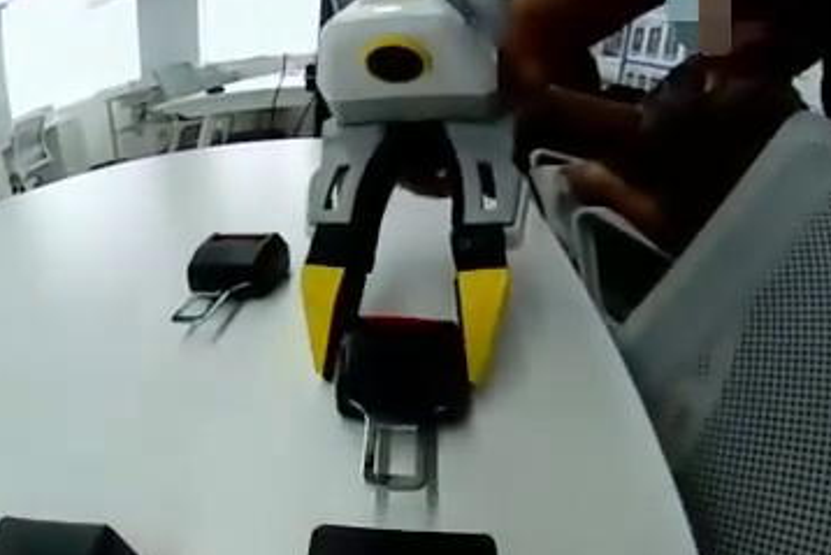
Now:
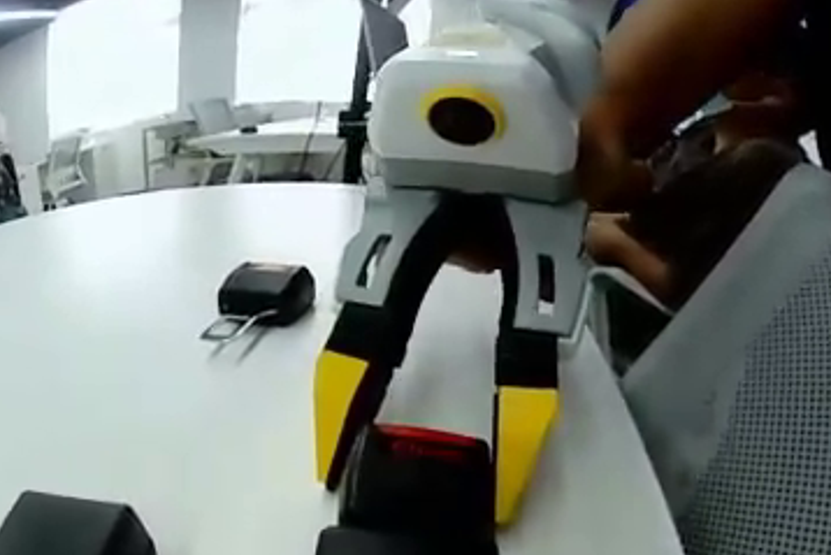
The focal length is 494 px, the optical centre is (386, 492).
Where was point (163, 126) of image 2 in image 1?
[128, 95]
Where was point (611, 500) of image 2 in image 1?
[611, 467]
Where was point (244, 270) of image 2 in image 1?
[214, 243]
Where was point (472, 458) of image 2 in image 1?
moved
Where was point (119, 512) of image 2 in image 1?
[99, 532]
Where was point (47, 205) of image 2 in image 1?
[16, 188]
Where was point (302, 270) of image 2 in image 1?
[274, 237]
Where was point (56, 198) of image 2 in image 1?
[25, 179]
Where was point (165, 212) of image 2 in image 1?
[134, 185]
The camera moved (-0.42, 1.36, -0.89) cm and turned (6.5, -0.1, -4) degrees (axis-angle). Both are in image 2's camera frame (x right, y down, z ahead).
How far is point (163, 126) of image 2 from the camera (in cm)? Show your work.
Same point in image 1: (128, 95)
Lens distortion: too large to triangulate
Depth ≈ 272.1 cm
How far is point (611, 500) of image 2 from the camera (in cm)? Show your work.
Same point in image 1: (611, 467)
Lens distortion: too large to triangulate
Depth ≈ 19.1 cm
